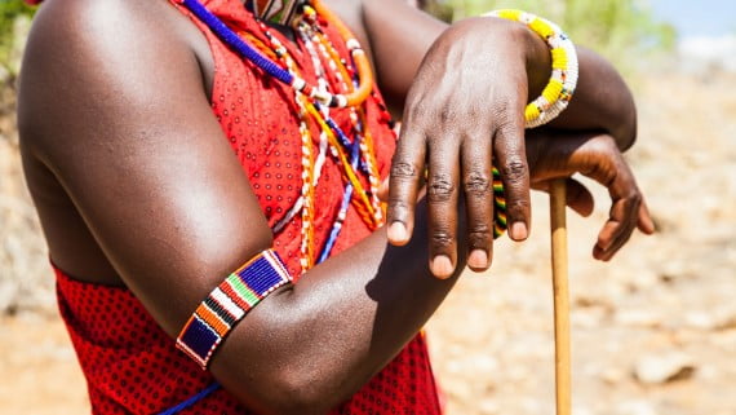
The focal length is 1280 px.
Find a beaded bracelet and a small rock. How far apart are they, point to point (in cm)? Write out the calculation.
Beaded bracelet: pixel (558, 65), depth ~ 84.5 cm
Small rock: pixel (664, 367), depth ~ 204.1 cm
Gap across the image ~ 49.1 cm
Depth gap = 204.1 - 84.5 = 119.6 cm
Distance = sqrt(gap across the image**2 + depth gap**2) = sqrt(49.1**2 + 119.6**2) = 129.3 cm
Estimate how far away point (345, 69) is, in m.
0.916
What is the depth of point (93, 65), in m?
0.742
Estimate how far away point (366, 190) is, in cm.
89.2
